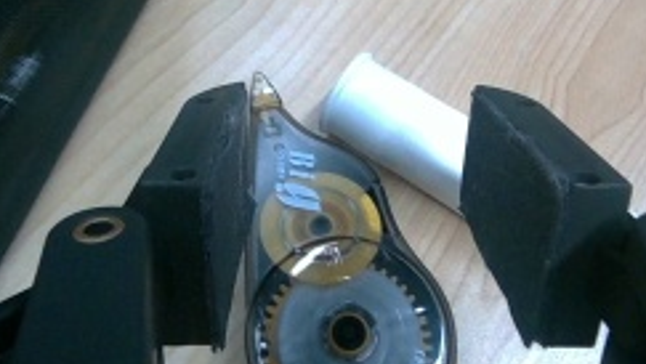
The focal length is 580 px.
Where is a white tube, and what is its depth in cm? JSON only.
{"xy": [389, 120], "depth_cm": 15.7}
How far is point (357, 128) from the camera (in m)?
0.16
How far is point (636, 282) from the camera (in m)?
0.07
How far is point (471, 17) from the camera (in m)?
0.21
